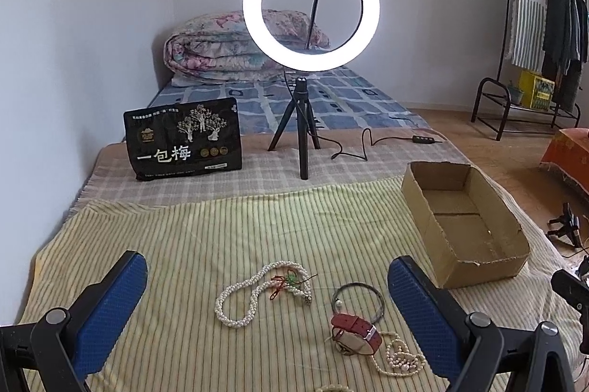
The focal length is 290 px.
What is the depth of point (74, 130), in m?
0.538
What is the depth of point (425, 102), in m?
1.941
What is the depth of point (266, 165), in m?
0.634
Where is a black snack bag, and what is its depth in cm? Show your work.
Location: (193, 137)
Edges: (179, 103), (187, 174)
Apparent size = sqrt((187 - 179)**2 + (174 - 103)**2) = 71 px
Real size ~ 14.7 cm
Depth = focal length * real size / apparent size = 290 * 14.7 / 71 = 60.0 cm
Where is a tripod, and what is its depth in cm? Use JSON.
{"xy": [306, 122], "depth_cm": 59.0}
